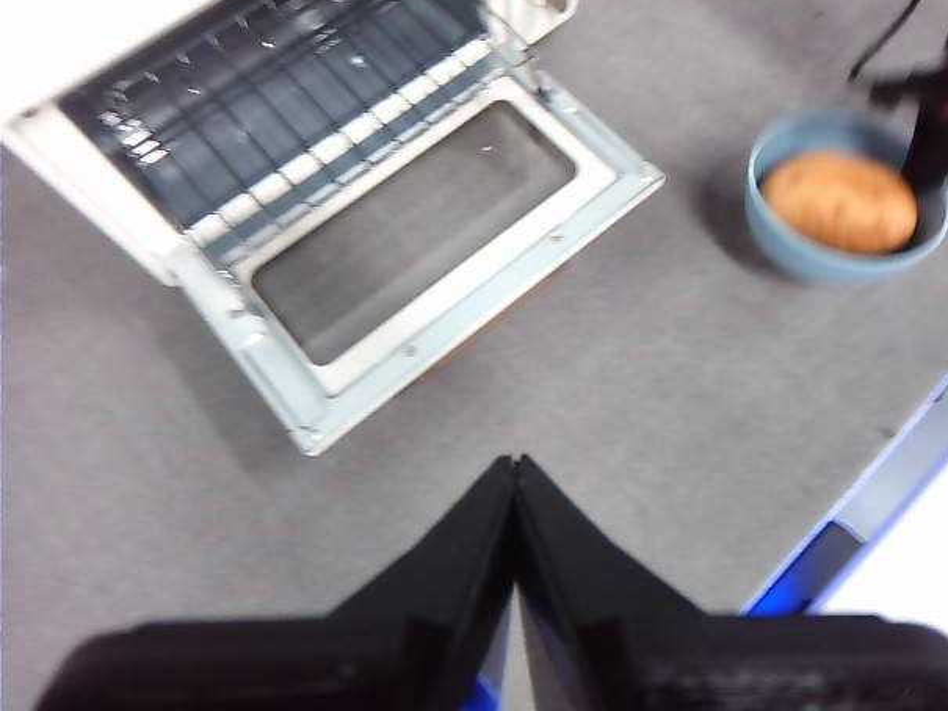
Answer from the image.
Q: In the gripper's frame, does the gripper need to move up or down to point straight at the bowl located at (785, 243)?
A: down
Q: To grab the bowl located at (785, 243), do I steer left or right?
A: right
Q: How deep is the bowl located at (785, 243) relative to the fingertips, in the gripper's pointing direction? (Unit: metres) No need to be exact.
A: ~0.34 metres
